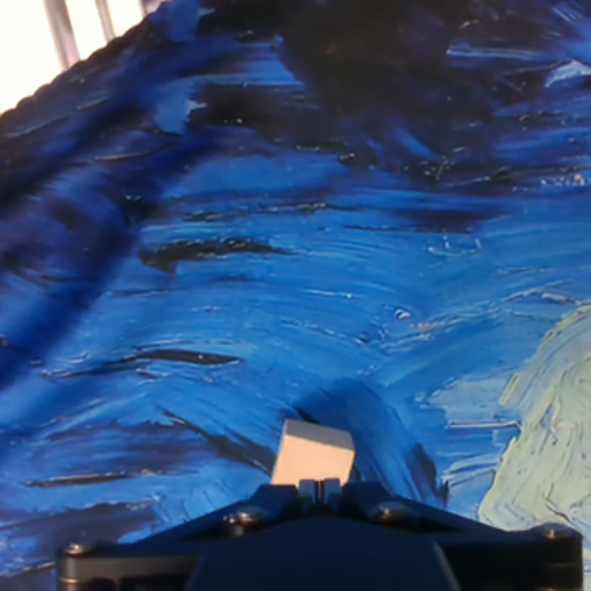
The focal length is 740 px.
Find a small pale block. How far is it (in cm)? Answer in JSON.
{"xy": [316, 452], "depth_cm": 31.6}
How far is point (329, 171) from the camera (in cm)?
32.4
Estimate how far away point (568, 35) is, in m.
0.322
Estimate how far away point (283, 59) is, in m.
0.320
